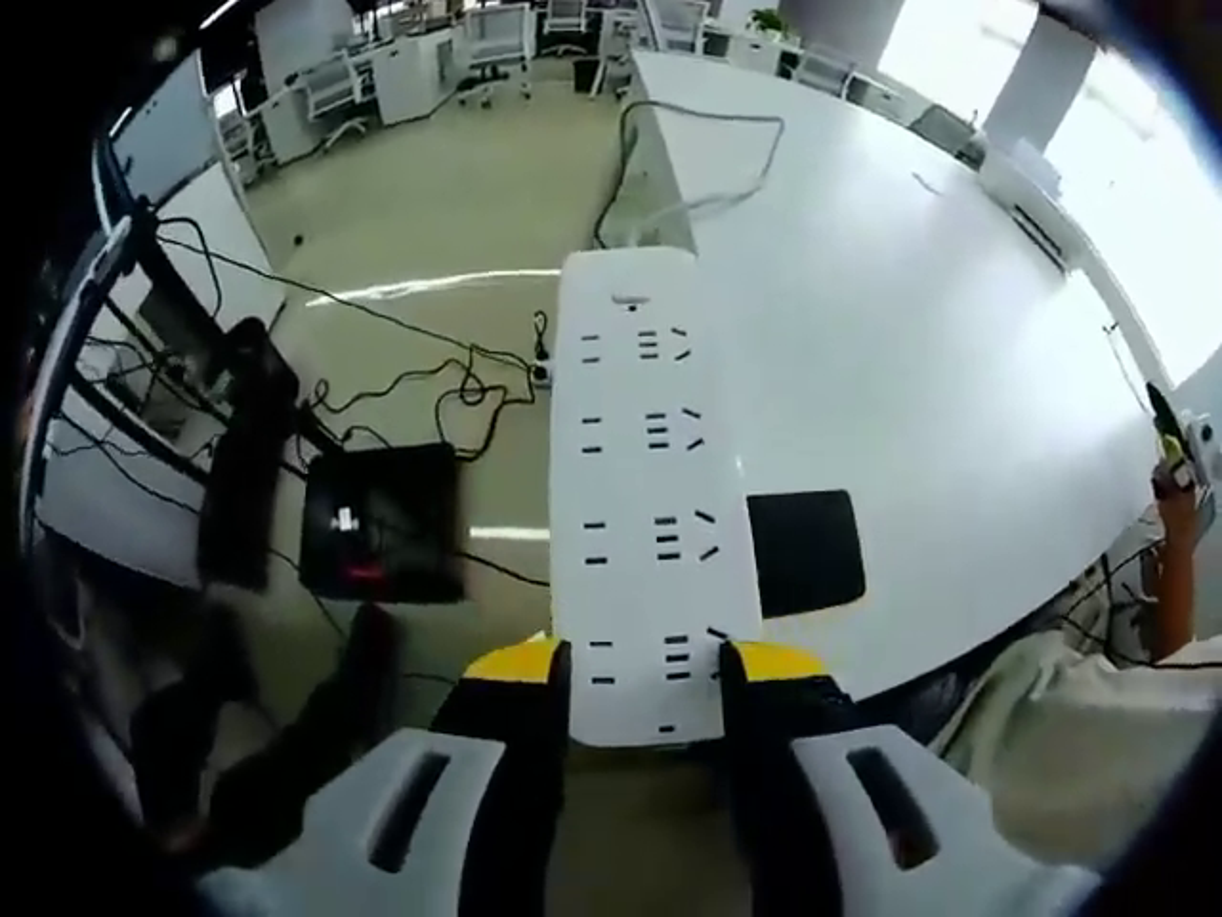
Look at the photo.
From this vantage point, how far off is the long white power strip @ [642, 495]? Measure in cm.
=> 14.4 cm
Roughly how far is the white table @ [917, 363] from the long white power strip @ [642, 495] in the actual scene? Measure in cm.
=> 20.9 cm
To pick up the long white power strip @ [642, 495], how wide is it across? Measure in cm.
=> 7.0 cm
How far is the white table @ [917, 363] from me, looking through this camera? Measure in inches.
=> 8.4 in
